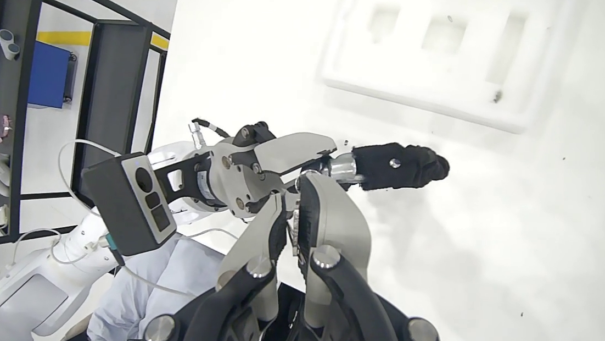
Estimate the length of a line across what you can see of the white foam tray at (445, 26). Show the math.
True span ~ 31.3 cm
Opposite edges: (342, 0), (557, 55)
Span in pixels = sqrt((557 - 342)**2 + (55 - 0)**2) = 222 px
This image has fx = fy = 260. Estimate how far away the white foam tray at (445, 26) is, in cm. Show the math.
Distance = focal length * true span / span in pixels = 260 * 31.3 / 222 = 36.7 cm
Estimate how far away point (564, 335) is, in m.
0.339
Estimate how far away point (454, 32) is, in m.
0.355
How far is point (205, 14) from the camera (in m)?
0.563
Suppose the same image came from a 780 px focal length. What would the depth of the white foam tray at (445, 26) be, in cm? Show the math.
Distance = focal length * true span / span in pixels = 780 * 31.3 / 222 = 110.0 cm
